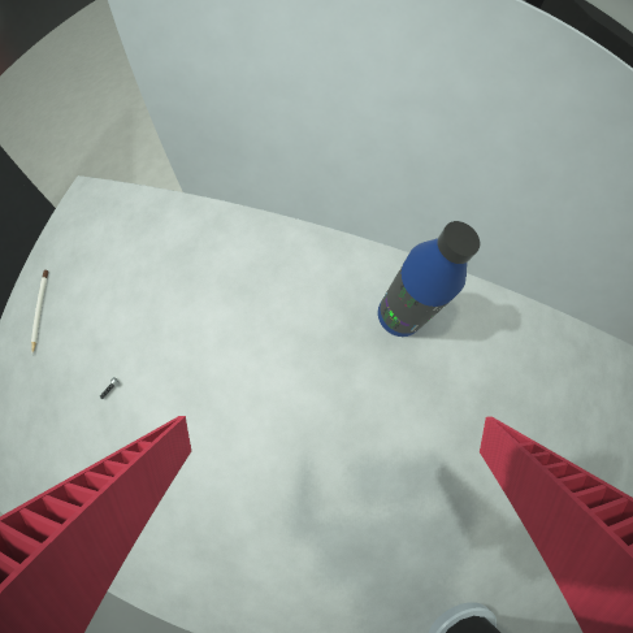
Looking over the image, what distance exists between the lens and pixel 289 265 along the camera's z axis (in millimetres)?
406

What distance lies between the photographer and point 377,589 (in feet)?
0.945

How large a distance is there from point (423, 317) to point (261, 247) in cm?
21.6

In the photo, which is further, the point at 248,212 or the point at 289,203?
the point at 289,203

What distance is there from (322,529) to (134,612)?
23.45 inches

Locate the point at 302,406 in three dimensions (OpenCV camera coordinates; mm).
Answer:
(-16, 96, 355)

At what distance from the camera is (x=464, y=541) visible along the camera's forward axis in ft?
1.005

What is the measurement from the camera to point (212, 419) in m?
0.346

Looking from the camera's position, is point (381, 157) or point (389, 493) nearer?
point (389, 493)

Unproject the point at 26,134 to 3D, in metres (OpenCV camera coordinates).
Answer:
(-2.133, -1.341, 1.570)

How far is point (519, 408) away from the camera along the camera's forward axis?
1.175ft

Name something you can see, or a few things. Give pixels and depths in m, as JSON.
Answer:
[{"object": "pen", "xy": [38, 310], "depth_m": 0.369}, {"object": "bottle", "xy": [428, 280], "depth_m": 0.258}, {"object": "bolt", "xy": [109, 387], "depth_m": 0.343}]

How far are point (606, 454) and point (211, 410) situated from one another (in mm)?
550

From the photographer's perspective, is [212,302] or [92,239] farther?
[92,239]

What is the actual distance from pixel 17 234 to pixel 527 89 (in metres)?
0.998

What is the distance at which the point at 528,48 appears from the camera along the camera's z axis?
0.878 feet

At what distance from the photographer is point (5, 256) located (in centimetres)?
52.7

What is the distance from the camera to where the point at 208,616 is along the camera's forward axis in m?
0.268
